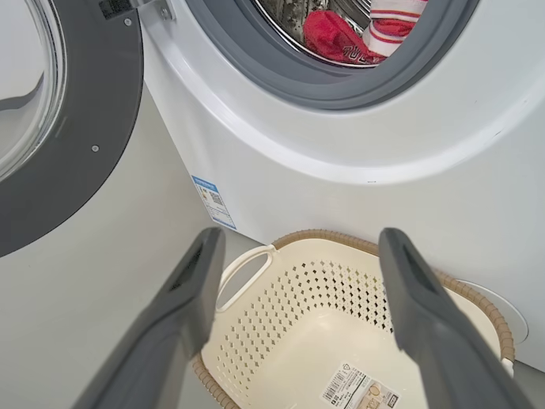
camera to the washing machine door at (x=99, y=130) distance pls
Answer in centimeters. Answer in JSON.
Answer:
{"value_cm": 49.0}
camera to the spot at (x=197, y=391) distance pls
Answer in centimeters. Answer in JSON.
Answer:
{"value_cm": 54.0}
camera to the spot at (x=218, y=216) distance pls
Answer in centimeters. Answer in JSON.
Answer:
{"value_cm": 74.4}
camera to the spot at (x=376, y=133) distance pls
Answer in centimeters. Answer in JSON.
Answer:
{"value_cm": 38.6}
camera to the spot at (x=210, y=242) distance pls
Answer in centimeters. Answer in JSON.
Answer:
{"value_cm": 10.1}
